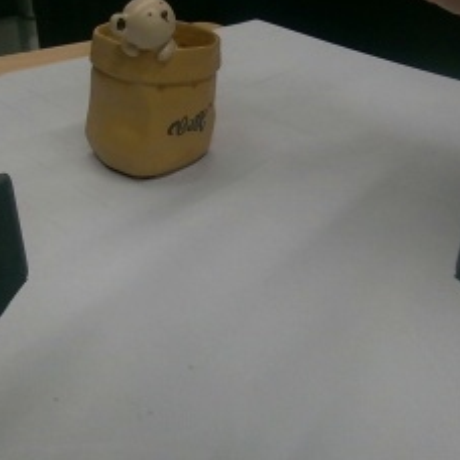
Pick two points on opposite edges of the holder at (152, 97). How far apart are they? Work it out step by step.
Physical size ≈ 7.2 cm
Opposite edges: (91, 76), (214, 84)
Size in pixels = √((214 - 91)² + (84 - 76)²) = 123 px
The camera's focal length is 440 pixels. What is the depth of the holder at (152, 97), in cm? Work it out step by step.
Depth = focal length × physical size / size in pixels = 440 × 7.2 / 123 = 25.8 cm
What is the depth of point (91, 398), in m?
0.155
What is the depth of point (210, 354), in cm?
17.5
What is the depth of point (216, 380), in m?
0.166
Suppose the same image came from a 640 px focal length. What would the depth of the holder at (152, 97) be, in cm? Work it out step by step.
Depth = focal length × physical size / size in pixels = 640 × 7.2 / 123 = 37.5 cm
